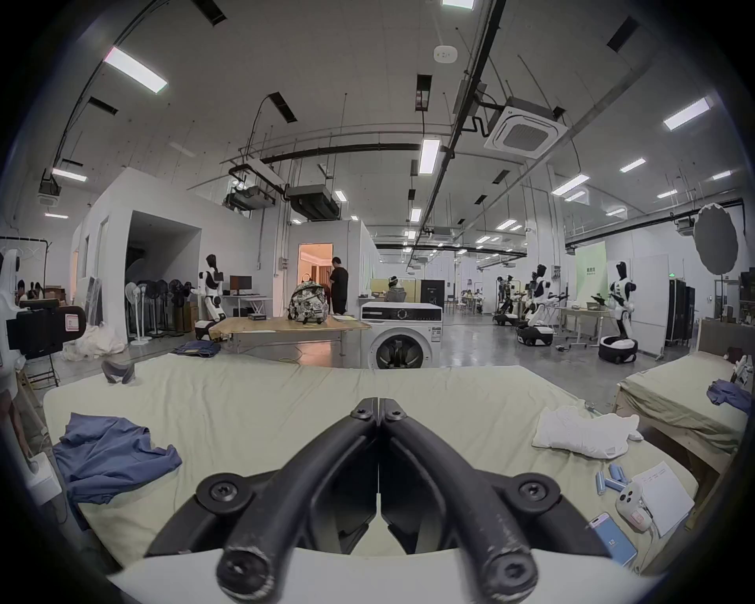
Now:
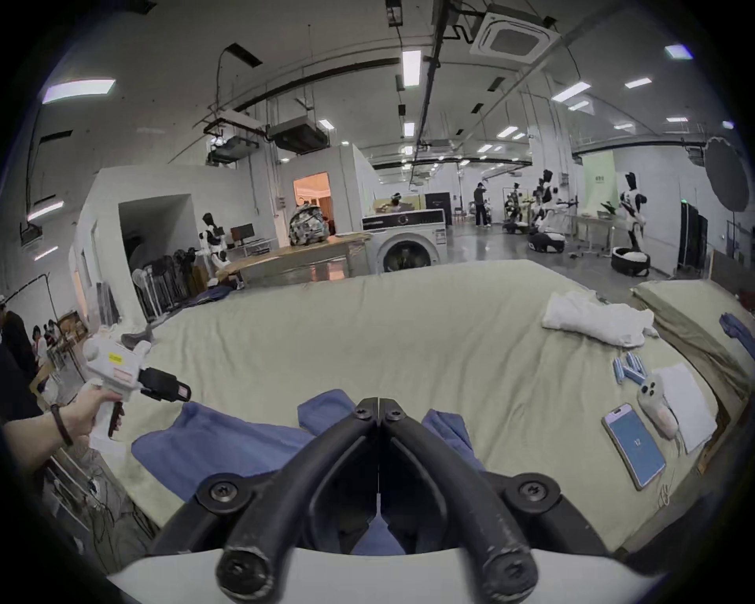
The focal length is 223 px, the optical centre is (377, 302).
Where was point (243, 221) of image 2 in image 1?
[244, 271]
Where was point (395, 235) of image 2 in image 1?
[392, 328]
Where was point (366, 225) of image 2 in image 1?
[365, 314]
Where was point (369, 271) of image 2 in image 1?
[361, 359]
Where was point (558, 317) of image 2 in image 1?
[548, 437]
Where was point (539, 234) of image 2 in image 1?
[529, 328]
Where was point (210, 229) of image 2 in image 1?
[211, 271]
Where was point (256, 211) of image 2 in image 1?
[258, 265]
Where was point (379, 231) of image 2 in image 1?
[377, 321]
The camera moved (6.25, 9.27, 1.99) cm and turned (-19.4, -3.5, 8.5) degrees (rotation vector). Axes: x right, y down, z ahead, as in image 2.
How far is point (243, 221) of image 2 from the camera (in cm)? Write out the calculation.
Match in image 1: (244, 271)
Lens distortion: too large to triangulate
Depth: about 501.9 cm
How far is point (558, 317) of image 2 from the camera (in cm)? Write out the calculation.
Match in image 1: (548, 437)
Lens distortion: too large to triangulate
Depth: about 43.0 cm
